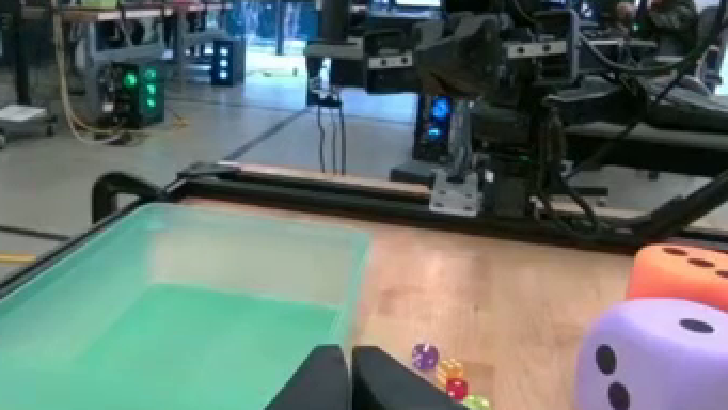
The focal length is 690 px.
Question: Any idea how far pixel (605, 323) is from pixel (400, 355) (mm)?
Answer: roughly 143 mm

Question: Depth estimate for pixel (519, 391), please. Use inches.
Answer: Roughly 17.9 in from the viewpoint.

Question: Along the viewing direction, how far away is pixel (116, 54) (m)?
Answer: The depth is 4.530 m.

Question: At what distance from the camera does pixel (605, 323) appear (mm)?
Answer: Somewhere near 400 mm.

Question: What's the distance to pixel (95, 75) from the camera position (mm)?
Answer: 4478 mm from the camera.

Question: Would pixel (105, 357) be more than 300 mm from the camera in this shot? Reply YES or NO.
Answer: YES

